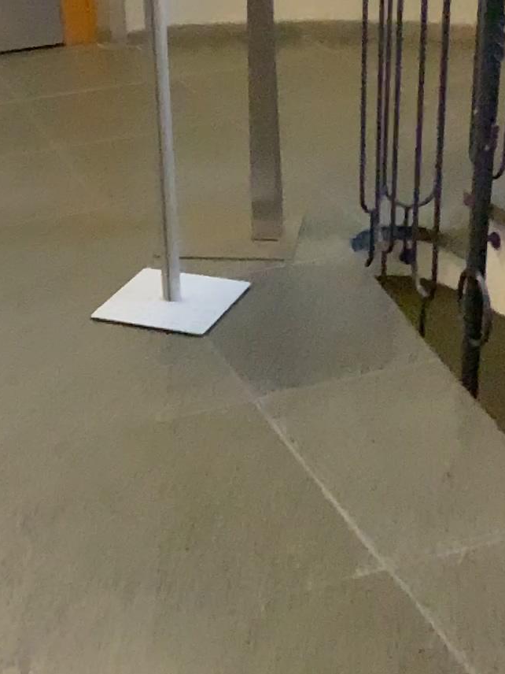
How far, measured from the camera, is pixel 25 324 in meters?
3.23

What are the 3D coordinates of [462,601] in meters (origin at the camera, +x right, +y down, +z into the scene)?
(0.37, 0.46, 2.21)

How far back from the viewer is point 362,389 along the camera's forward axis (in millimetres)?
2876

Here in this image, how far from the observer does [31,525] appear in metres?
2.44

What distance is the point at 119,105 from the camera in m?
4.89

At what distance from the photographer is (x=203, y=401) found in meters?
2.85

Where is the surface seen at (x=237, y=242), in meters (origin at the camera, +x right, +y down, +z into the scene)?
(-0.04, -0.28, 3.62)

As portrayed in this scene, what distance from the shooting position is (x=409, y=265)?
11.5 feet

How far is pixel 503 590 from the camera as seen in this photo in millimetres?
2233

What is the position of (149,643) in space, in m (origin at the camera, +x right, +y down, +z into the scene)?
(-0.18, 0.52, 2.12)

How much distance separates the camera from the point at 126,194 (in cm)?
407

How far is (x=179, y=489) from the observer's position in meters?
2.54
